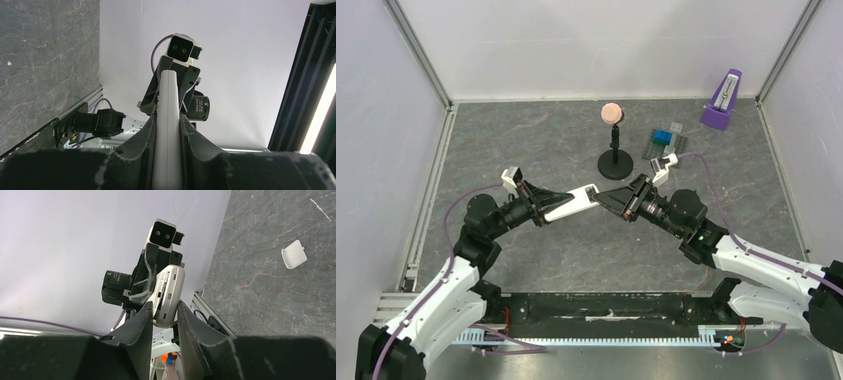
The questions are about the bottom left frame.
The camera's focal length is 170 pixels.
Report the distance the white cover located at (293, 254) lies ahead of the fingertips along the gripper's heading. 0.170 metres.
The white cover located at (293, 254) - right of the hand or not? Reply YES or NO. YES.
